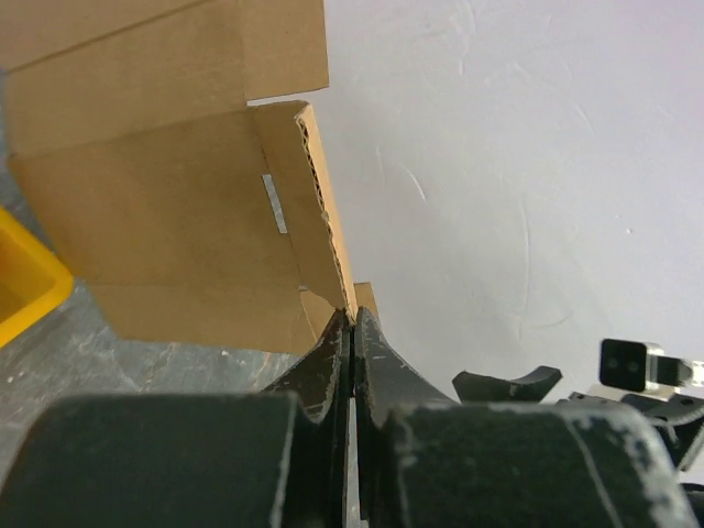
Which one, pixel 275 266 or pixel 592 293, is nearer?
pixel 275 266

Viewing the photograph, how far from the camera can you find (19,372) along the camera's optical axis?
0.325 metres

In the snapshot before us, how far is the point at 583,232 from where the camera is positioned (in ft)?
1.723

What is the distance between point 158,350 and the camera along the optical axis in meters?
0.411

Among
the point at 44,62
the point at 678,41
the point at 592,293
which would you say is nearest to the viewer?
the point at 44,62

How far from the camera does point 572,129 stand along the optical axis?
48.7 centimetres

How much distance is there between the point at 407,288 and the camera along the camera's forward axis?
2.176ft

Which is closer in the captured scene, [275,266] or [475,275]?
[275,266]

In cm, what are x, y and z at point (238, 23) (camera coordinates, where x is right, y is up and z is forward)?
(-5.3, 10.5, 18.6)

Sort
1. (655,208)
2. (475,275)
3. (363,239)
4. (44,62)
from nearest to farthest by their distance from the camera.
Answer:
(44,62) → (655,208) → (475,275) → (363,239)

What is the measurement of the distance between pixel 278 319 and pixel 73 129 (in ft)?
0.534

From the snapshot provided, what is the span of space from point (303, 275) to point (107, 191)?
140mm

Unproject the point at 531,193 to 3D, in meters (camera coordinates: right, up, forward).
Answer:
(0.214, 0.089, 0.533)

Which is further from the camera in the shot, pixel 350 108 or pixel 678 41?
pixel 350 108

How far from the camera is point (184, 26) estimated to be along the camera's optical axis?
0.202m

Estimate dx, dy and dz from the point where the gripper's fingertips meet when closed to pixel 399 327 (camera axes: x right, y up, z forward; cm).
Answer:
(6.8, -8.1, 54.9)

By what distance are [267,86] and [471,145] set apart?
408 mm

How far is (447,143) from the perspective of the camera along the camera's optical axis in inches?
21.76

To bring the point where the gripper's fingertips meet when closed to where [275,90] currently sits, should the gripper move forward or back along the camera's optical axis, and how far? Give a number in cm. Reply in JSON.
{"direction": "forward", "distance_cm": 3.3}

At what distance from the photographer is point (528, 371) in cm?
63.2

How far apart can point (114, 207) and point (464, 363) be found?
0.555 meters

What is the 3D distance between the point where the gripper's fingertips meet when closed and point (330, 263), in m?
0.031

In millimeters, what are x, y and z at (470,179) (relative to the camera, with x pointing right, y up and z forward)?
(144, 110, 559)

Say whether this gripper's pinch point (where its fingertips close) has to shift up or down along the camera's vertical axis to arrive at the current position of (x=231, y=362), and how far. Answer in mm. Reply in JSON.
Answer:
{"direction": "down", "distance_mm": 86}

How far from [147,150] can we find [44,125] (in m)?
0.090

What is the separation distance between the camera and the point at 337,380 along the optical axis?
0.090 metres

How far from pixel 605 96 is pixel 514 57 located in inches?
4.22
